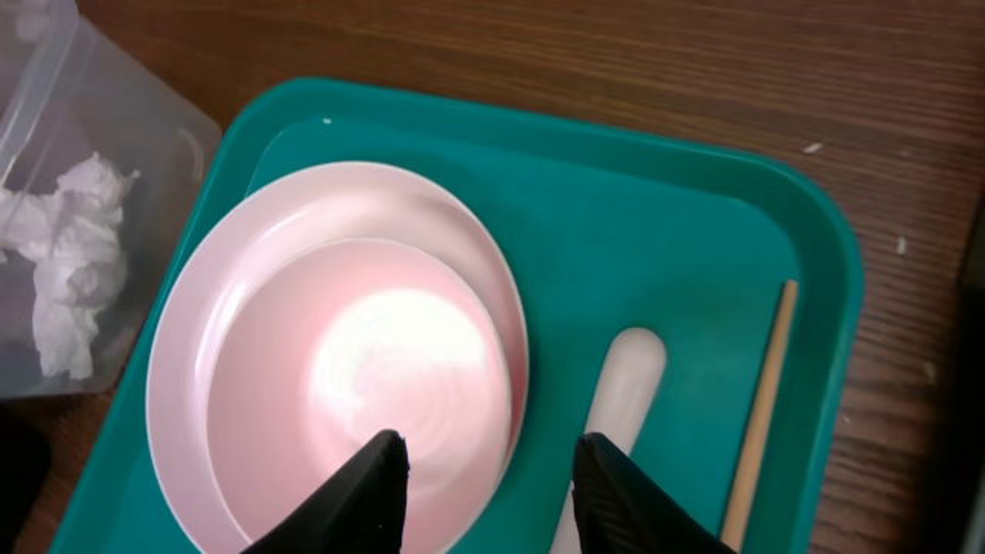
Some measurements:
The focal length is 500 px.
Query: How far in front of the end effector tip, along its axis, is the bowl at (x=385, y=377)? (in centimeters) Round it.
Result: approx. 11 cm
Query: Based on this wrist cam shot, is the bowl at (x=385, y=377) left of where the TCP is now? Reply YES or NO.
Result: YES
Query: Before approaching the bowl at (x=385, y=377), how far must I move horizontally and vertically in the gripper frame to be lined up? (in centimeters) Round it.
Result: left 5 cm; down 6 cm
